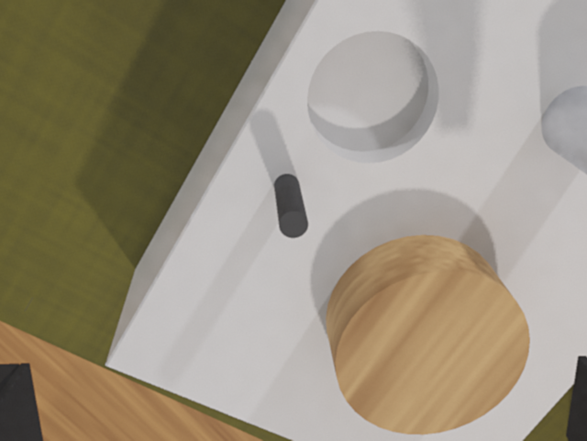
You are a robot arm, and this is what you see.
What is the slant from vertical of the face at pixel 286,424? 90°
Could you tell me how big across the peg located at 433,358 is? 45 mm
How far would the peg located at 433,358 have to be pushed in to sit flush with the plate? 18 mm
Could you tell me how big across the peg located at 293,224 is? 6 mm
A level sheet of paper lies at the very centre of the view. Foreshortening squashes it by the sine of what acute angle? 65°
